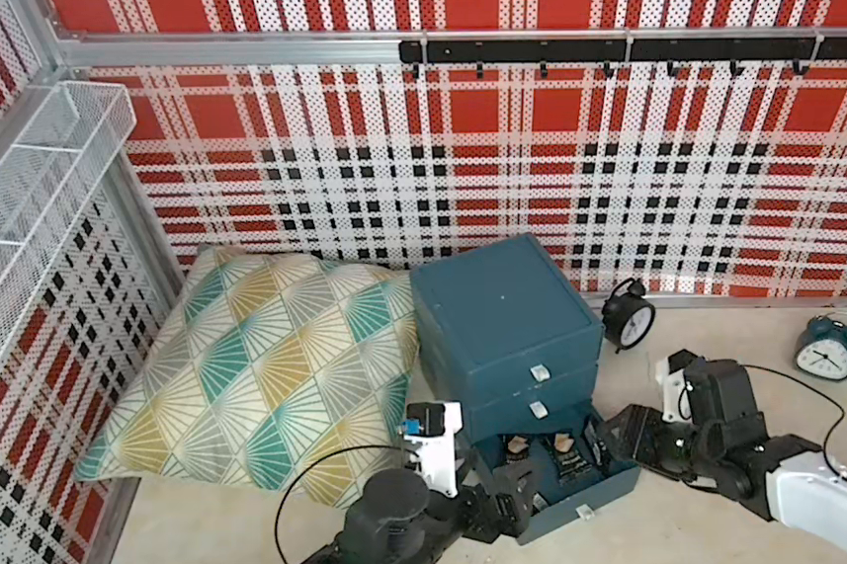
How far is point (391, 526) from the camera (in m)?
0.59
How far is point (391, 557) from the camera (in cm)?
62.3
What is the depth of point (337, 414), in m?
0.92
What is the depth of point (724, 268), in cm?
125.9
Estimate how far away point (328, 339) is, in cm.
98.0
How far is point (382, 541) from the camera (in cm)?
59.7
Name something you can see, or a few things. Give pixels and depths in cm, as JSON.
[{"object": "black alarm clock", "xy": [628, 315], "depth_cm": 112.3}, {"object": "teal alarm clock", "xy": [827, 348], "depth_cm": 109.2}]
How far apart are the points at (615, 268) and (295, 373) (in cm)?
60.4
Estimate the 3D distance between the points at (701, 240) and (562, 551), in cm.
58.8
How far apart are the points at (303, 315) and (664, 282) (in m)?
0.64
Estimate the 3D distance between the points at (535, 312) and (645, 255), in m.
0.41
